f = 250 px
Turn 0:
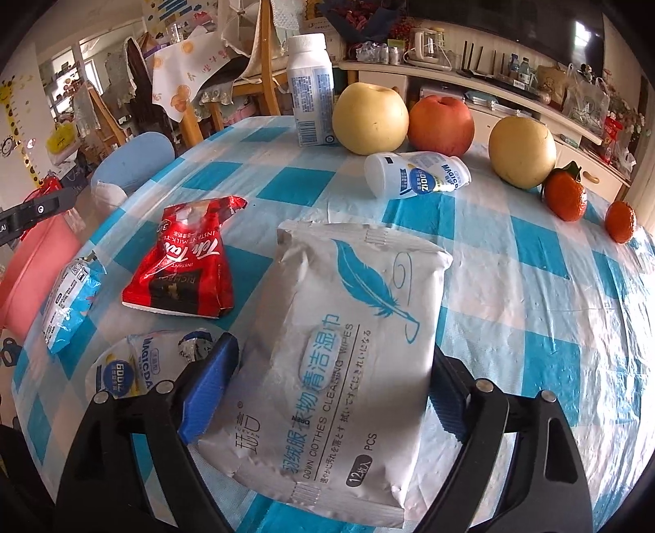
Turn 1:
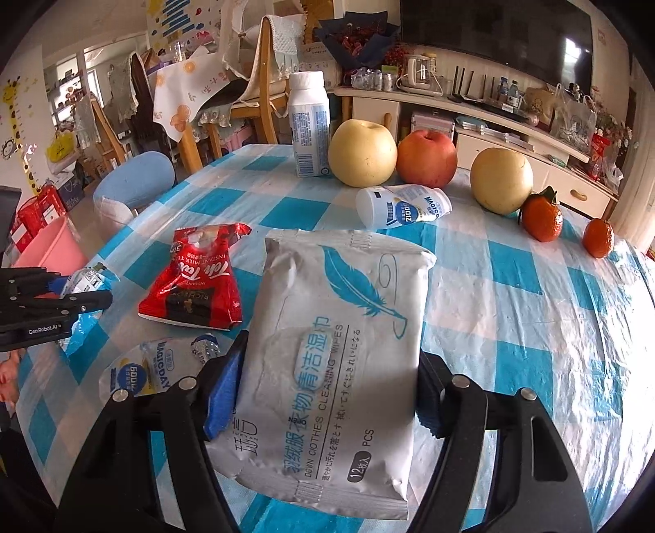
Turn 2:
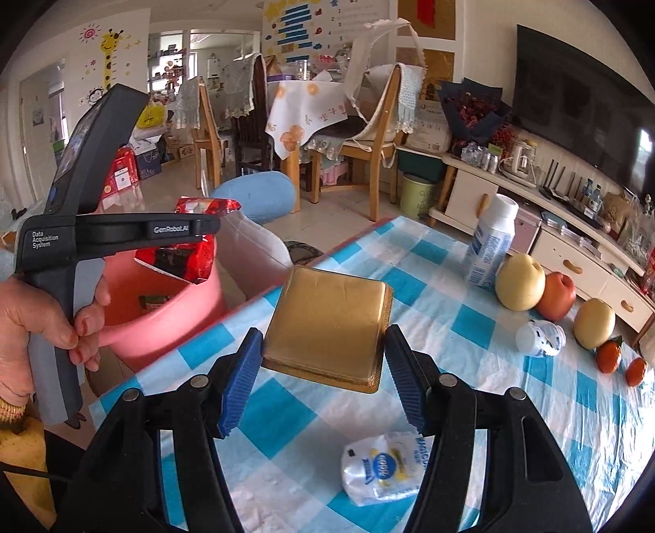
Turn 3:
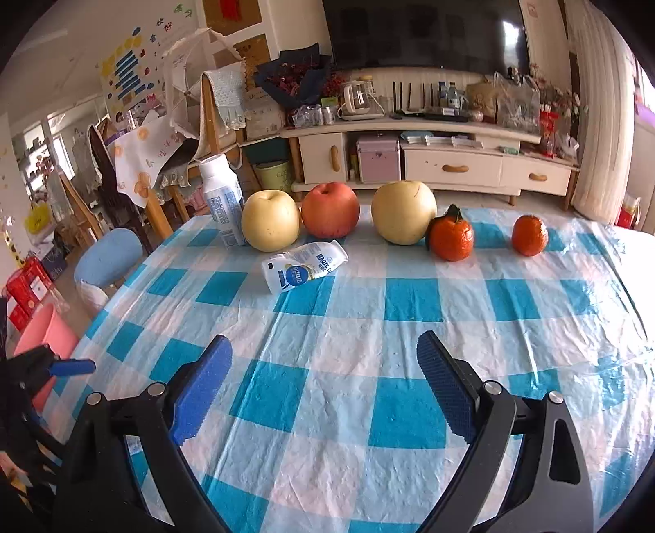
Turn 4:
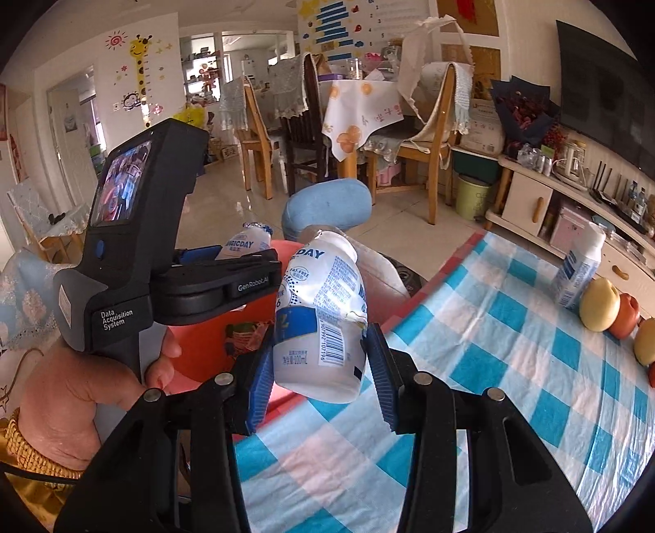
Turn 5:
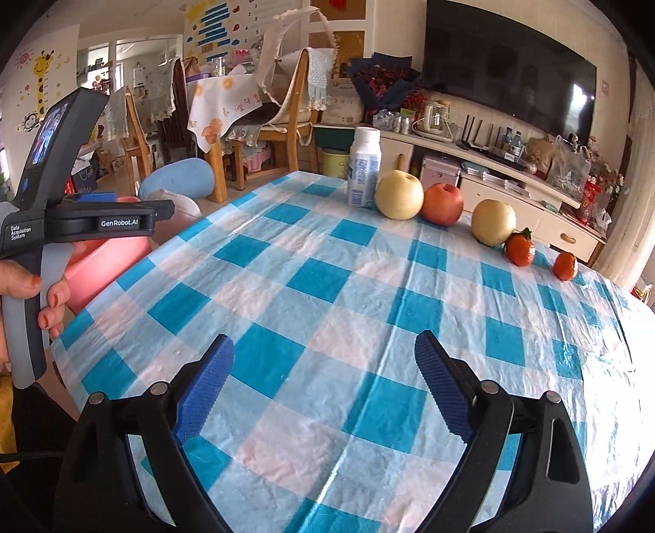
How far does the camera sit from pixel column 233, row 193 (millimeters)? about 1516mm
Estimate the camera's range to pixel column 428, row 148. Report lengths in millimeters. about 1236mm
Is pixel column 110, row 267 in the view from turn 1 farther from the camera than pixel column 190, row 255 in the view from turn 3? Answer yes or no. no
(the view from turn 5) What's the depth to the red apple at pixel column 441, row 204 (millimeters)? about 358mm
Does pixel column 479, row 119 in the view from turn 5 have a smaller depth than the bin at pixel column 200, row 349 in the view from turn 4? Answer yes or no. no
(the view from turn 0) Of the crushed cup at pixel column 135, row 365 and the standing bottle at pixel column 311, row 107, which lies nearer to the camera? the crushed cup
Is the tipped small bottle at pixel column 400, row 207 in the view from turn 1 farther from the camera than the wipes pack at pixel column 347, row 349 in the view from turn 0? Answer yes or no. yes
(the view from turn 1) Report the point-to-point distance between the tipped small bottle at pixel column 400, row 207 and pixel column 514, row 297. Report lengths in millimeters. about 123mm
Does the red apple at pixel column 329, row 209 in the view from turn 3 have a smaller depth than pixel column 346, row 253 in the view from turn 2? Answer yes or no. yes
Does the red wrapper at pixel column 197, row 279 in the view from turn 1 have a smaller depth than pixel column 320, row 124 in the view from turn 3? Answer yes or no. yes
